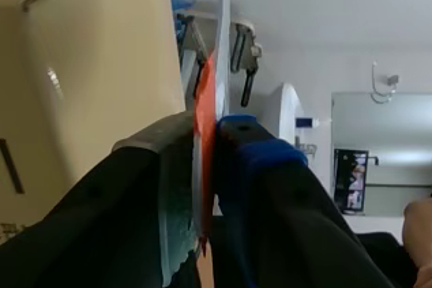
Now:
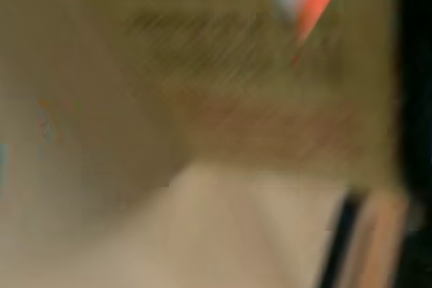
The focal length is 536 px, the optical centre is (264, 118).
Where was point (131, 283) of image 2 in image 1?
out of view
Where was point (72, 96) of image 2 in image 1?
out of view
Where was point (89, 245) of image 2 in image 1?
out of view
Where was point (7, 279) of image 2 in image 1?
out of view
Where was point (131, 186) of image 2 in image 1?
out of view
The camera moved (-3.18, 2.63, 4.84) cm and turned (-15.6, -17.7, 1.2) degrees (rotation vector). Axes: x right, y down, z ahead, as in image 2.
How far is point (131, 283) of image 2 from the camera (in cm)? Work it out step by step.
In image 1: out of view, so can't triangulate
Depth ≈ 22.7 cm
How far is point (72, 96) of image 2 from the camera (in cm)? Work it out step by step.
In image 1: out of view, so can't triangulate
Depth ≈ 18.9 cm
